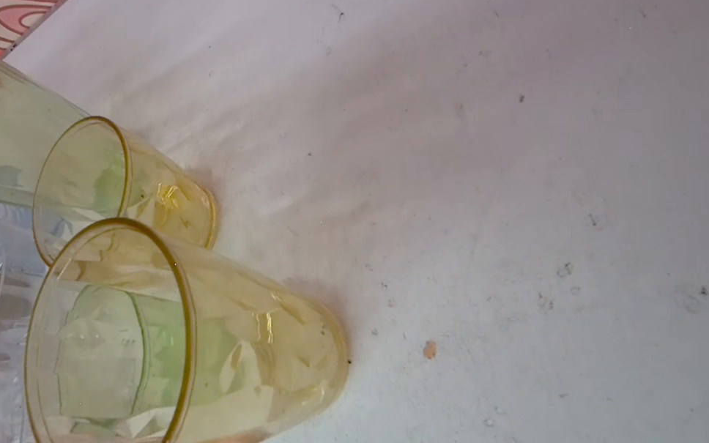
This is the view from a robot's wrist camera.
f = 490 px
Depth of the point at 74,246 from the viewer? approximately 16.2 cm
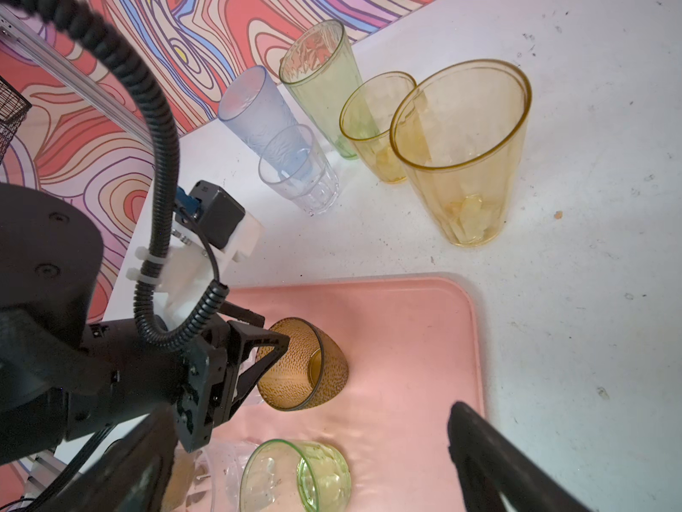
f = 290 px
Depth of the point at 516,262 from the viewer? approximately 28.1 cm
